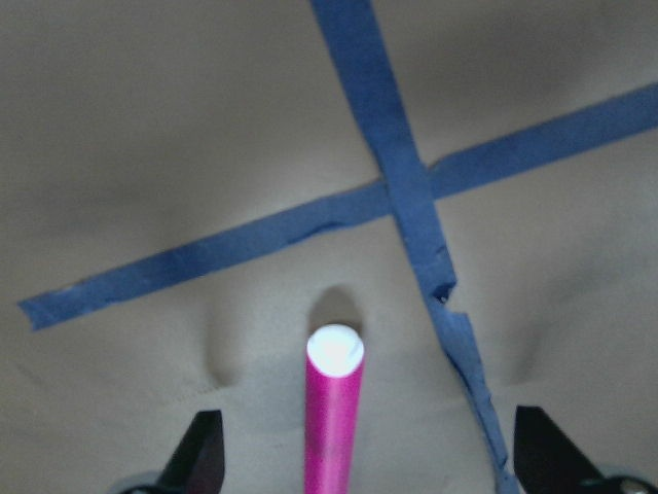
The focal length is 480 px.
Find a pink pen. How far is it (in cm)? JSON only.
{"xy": [334, 349], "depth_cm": 12.3}
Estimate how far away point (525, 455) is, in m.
0.14
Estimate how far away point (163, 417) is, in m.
0.15
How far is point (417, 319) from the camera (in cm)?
13.1
